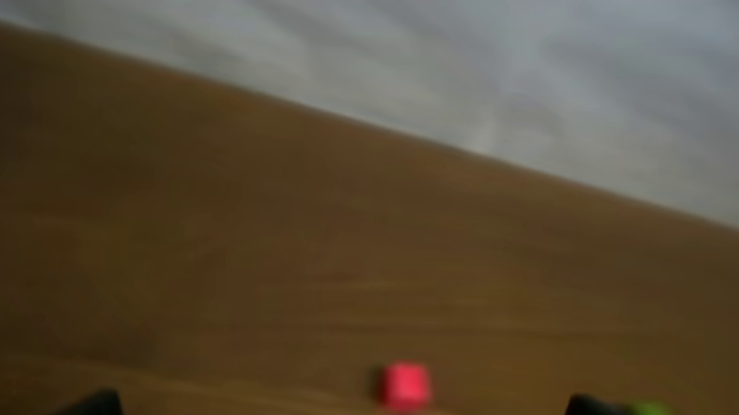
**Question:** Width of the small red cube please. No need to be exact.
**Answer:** 3 cm

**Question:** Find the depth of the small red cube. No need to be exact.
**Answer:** 33 cm

